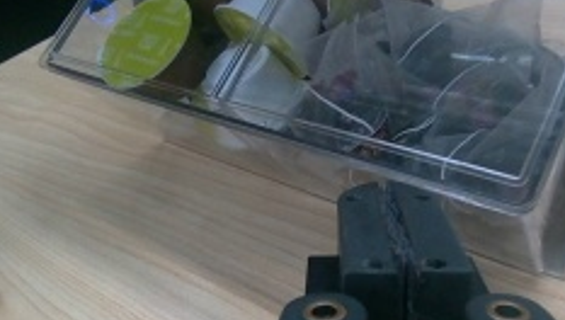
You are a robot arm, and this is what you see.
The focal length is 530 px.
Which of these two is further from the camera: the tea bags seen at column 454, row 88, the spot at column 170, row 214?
spot at column 170, row 214

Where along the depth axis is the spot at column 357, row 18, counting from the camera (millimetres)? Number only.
246

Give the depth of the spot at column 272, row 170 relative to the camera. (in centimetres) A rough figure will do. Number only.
29

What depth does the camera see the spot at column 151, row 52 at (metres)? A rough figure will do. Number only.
0.25

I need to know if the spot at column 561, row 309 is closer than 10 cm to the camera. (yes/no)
no

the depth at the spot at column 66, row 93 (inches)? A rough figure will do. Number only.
18

